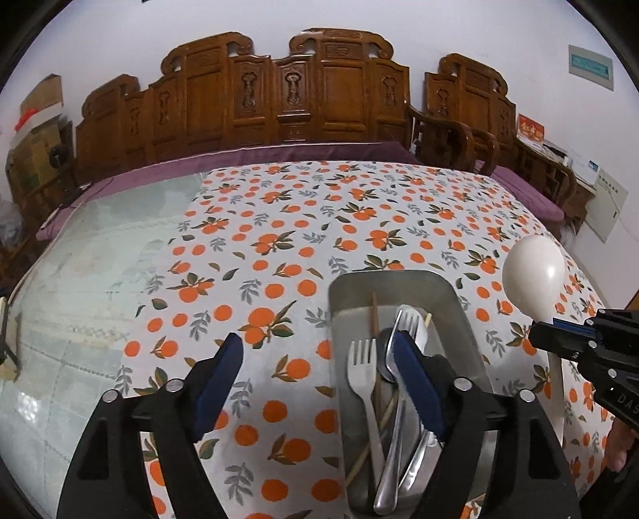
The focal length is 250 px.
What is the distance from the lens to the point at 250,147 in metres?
1.041

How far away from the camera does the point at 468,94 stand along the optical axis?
935mm

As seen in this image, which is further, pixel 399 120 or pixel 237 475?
pixel 399 120

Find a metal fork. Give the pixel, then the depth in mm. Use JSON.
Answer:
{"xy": [408, 319], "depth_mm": 229}

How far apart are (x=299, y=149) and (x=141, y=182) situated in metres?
0.752

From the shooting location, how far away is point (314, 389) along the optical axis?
0.199 meters

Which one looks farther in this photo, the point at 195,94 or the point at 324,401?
the point at 195,94

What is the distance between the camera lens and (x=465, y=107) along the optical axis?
0.989m

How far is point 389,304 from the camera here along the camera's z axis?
257mm

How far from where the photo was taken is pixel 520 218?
1.441ft

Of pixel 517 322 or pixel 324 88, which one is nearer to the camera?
pixel 517 322

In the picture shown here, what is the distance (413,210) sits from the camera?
0.418 meters

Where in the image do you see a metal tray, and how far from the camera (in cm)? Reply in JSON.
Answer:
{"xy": [391, 276], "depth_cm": 23.3}

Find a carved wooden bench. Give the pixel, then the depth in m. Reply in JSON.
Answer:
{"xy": [280, 92], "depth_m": 0.958}

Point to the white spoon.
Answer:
[533, 276]

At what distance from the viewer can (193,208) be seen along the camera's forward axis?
418mm

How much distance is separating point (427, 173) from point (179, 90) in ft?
4.183

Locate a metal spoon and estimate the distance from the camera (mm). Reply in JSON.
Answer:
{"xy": [384, 361], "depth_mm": 200}

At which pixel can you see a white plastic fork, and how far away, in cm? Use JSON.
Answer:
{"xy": [362, 359], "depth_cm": 19.9}

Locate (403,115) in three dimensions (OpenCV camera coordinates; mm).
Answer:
(436, -810, 1034)

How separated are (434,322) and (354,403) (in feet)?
0.409

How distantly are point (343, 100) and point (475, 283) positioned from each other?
3.673ft

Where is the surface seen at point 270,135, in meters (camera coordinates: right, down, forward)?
(-0.238, -0.670, 1.065)
